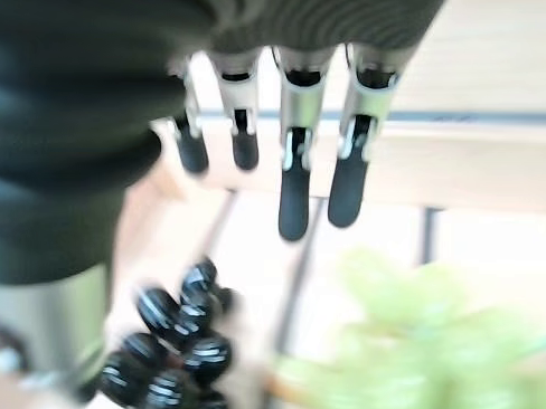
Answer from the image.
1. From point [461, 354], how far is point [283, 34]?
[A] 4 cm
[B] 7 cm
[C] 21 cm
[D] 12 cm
[D]
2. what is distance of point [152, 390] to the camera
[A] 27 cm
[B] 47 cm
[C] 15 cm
[C]
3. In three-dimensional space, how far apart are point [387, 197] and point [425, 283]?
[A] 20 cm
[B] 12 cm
[B]
